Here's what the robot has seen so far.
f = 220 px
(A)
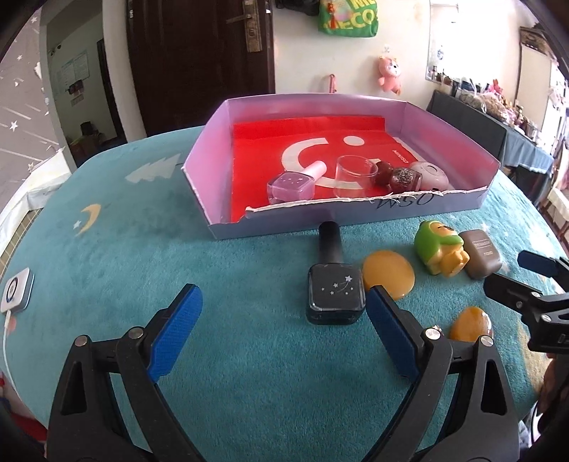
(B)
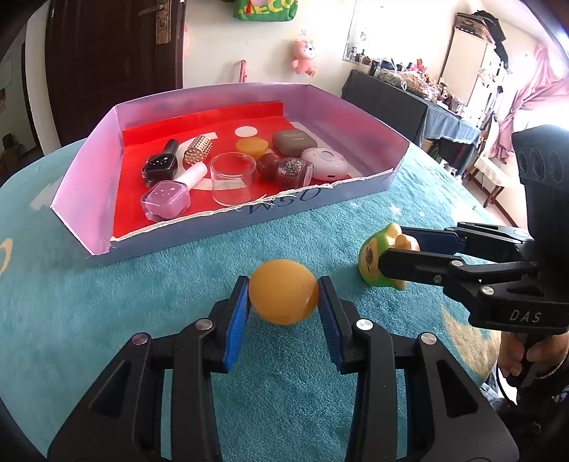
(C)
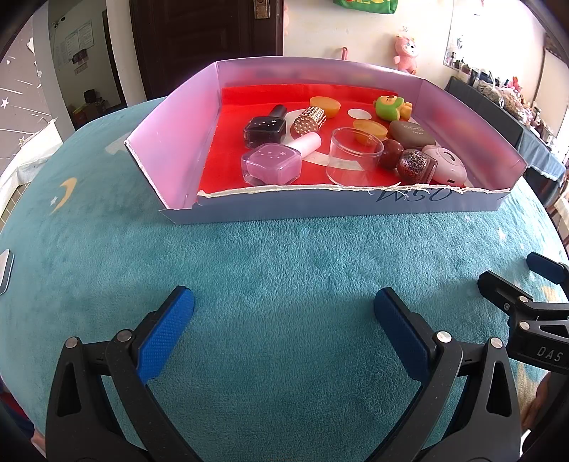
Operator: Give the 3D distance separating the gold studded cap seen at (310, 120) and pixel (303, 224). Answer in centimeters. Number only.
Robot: 11.3
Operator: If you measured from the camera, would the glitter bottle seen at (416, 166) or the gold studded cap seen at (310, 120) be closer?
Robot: glitter bottle
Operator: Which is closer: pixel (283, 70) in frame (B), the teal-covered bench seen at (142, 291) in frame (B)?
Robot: teal-covered bench seen at (142, 291) in frame (B)
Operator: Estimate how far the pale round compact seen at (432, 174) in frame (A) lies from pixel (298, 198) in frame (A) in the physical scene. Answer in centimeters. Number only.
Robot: 15.8
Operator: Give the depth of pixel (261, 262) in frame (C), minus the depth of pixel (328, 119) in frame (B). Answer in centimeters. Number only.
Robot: -18.2
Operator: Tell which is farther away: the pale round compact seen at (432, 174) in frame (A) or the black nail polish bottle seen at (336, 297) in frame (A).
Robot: pale round compact
